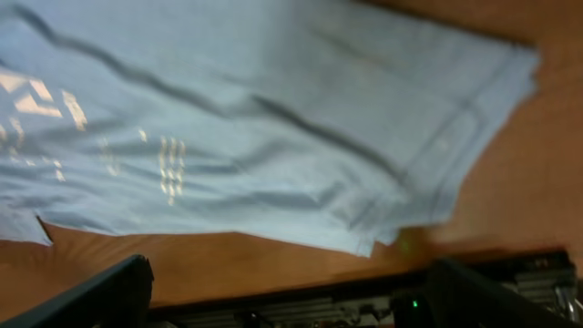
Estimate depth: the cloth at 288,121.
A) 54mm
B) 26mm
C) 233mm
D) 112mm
C

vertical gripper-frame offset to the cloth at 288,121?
4mm up.

